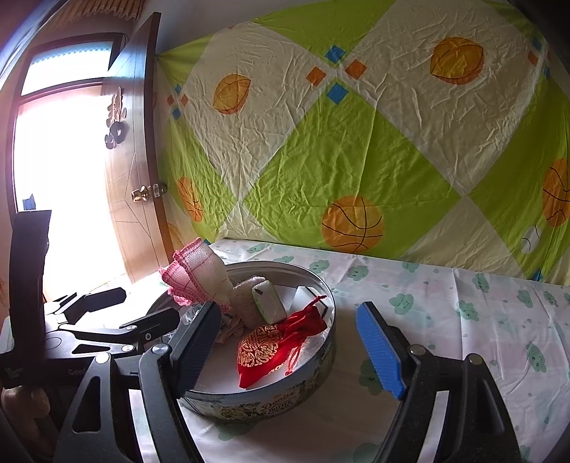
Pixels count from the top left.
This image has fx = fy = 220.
From the lens, point (x=206, y=408) is about fifteen centimetres away.
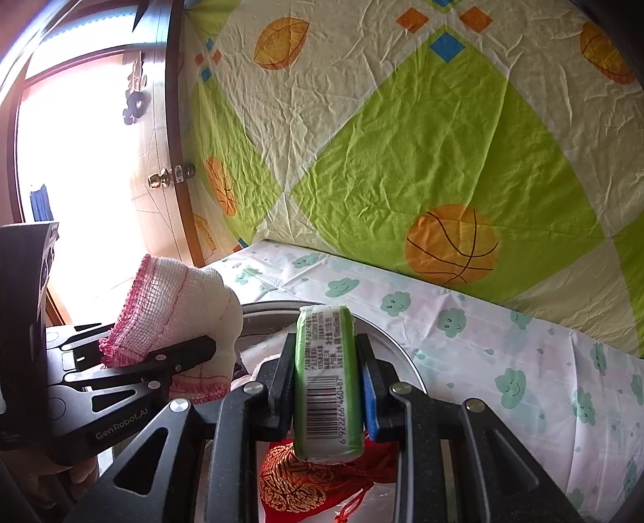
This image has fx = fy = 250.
From the lens, point (x=199, y=134) is about fifty-four centimetres away.
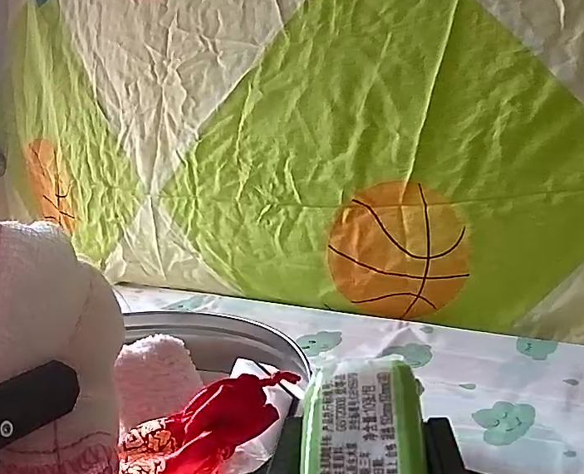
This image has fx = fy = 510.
From the lens, point (x=188, y=246) is about sixty-three centimetres away.
